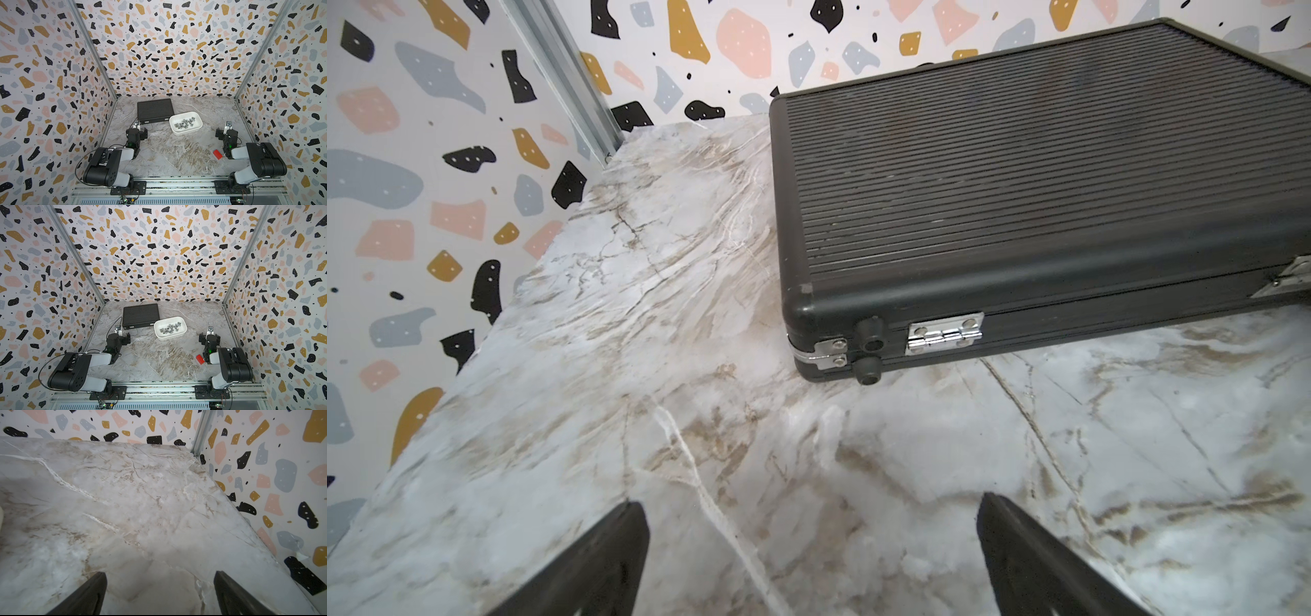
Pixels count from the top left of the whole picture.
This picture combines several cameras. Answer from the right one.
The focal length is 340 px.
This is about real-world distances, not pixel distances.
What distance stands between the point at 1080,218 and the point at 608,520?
0.650 feet

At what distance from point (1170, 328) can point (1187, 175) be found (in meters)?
0.073

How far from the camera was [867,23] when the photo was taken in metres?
0.356

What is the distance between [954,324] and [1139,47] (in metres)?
0.240

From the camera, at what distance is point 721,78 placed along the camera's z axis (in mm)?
395

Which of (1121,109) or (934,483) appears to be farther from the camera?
(1121,109)

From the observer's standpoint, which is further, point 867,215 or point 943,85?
point 943,85

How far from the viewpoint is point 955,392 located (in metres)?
0.177

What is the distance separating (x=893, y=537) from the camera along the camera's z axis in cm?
14.5

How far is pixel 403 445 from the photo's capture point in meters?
0.224

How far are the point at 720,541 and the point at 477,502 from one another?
0.448ft

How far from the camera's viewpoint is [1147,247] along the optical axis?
0.138 meters

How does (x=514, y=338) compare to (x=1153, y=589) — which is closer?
(x=1153, y=589)

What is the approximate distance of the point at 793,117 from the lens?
0.771 ft

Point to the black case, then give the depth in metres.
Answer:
(1019,187), 0.166 metres

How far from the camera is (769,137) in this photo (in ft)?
1.214

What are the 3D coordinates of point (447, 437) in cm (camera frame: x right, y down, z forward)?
(-21.9, 6.5, 20.6)

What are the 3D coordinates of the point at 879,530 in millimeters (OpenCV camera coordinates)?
(29, 84, 148)
